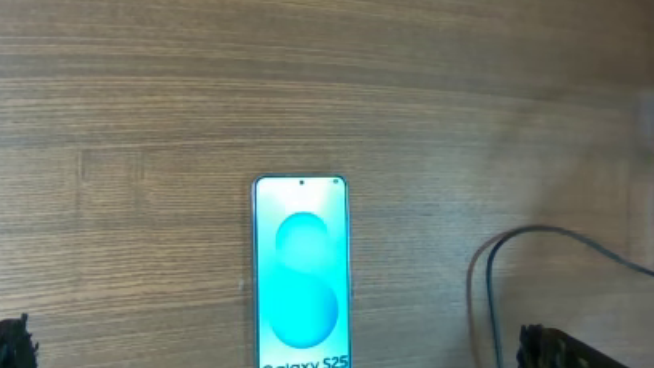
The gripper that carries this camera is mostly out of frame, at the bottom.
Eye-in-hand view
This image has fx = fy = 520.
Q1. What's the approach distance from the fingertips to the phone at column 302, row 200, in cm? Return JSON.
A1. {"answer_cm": 24.8}

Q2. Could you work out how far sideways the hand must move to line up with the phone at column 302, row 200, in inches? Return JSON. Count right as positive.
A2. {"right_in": 0.4}

